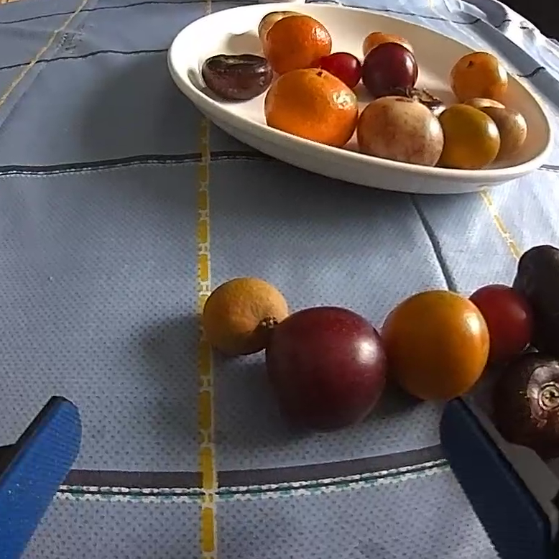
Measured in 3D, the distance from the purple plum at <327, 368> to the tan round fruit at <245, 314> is 4 centimeters.
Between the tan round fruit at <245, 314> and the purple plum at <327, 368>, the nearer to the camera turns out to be the purple plum.
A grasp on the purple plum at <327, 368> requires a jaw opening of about 4 centimeters.
